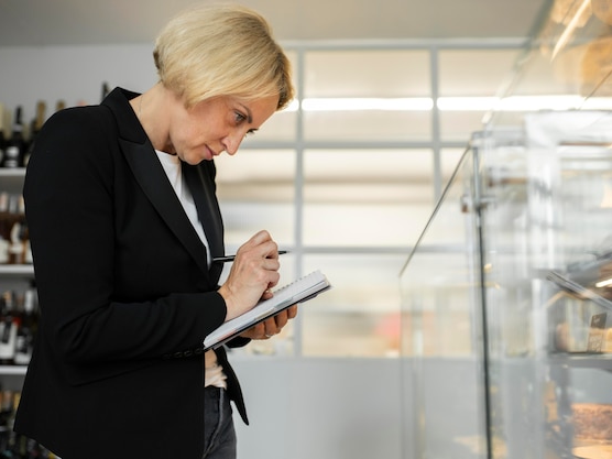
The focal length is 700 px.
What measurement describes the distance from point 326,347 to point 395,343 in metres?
0.31

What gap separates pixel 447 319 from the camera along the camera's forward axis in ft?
5.48

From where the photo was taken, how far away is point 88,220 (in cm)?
72

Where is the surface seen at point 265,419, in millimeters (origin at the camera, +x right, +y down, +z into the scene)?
(-172, 818, 3024)

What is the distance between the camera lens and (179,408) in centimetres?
75

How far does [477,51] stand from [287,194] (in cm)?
116

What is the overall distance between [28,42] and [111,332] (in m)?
3.21

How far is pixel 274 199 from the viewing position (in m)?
3.28

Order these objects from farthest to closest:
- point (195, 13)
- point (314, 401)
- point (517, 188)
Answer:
point (314, 401), point (517, 188), point (195, 13)

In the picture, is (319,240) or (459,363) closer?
(459,363)

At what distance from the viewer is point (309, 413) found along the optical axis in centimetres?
304

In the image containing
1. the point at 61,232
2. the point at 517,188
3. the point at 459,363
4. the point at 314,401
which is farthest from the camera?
the point at 314,401

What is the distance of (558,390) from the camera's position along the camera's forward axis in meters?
0.97

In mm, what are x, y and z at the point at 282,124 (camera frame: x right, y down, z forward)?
(-113, -502, 3376)

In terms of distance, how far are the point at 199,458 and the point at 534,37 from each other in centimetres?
70

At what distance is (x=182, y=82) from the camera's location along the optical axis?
0.82m

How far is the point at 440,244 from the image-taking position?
5.35ft

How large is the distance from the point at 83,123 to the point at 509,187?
2.23 feet

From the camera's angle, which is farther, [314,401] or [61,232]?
[314,401]

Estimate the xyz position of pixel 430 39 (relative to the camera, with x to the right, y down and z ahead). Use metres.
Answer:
(0.61, -0.93, 3.41)

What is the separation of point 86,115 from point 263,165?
8.45 ft

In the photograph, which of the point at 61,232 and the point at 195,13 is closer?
the point at 61,232

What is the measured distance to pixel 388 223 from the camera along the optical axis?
3.21m
